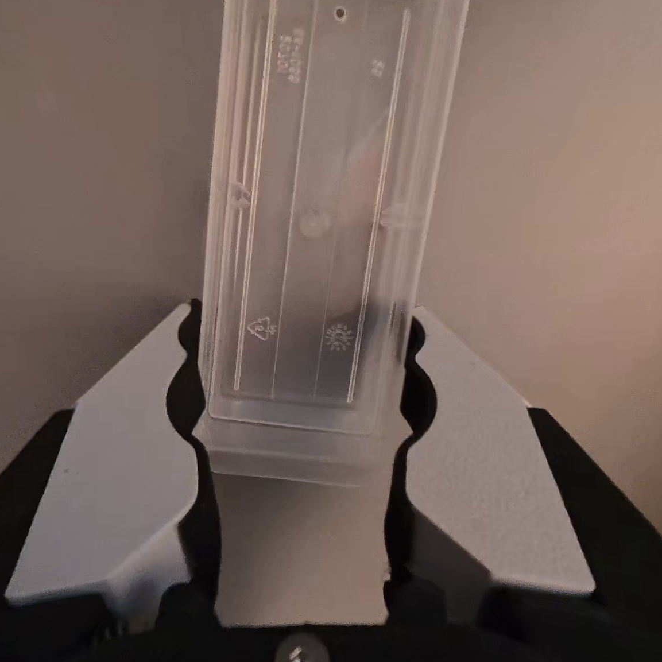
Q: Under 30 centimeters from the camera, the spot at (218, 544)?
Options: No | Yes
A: Yes
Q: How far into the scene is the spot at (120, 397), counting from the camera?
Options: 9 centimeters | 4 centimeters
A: 9 centimeters
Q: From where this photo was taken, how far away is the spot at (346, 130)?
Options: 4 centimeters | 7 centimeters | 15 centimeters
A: 15 centimeters
